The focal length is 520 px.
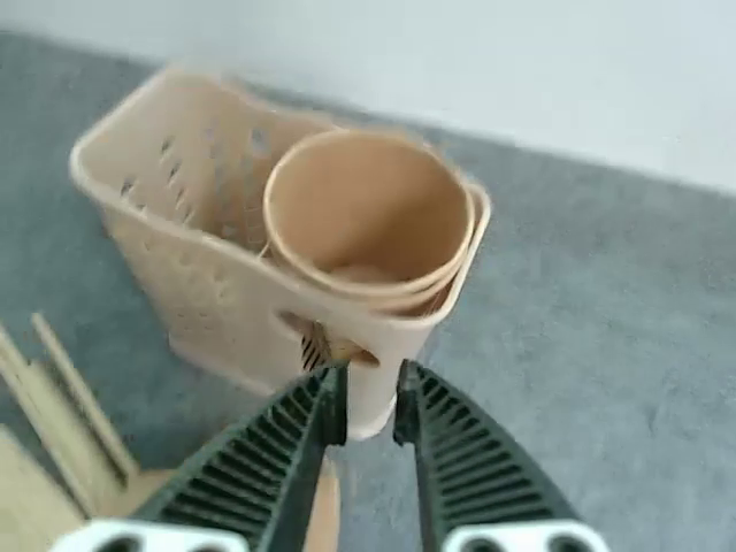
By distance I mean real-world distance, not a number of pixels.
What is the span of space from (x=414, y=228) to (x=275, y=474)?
14.5cm

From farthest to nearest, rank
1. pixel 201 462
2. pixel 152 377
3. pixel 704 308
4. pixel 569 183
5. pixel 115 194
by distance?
pixel 569 183 → pixel 704 308 → pixel 152 377 → pixel 115 194 → pixel 201 462

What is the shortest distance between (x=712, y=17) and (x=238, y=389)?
389 mm

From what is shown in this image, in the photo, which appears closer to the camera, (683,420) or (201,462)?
(201,462)

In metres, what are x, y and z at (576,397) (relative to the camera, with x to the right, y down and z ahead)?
(0.126, 0.078, 0.336)

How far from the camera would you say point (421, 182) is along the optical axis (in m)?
0.204

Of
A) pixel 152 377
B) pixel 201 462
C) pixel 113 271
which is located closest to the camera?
pixel 201 462

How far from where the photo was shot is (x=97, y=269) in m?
0.335

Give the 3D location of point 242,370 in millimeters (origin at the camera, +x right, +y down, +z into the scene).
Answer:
(-80, 54, 296)

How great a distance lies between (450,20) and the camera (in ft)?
1.227

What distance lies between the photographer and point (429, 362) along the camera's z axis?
0.334 metres

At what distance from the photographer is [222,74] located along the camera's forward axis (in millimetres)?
446

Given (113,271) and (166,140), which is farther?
(113,271)

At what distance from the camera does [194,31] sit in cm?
41.6

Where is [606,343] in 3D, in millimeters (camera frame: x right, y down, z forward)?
(156, 46, 360)

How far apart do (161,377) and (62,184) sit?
16.8 cm

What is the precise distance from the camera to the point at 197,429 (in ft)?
0.960

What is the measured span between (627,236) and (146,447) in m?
0.372

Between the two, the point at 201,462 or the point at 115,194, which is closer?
the point at 201,462

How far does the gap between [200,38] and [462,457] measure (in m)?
0.428

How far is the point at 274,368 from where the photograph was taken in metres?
0.267

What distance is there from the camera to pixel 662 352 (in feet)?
1.189

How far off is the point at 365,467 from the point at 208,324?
0.120 meters
